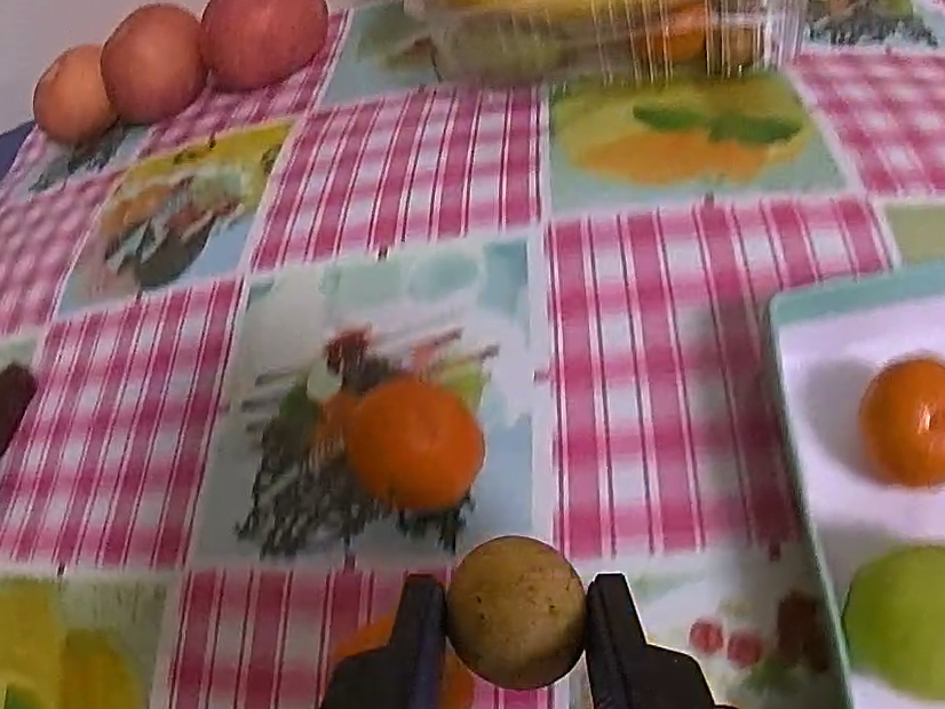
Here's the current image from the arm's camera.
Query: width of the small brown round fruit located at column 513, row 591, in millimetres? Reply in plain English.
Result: The true width of the small brown round fruit located at column 513, row 591 is 23 millimetres.
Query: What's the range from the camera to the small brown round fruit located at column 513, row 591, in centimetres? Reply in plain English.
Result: The depth of the small brown round fruit located at column 513, row 591 is 11.3 centimetres.
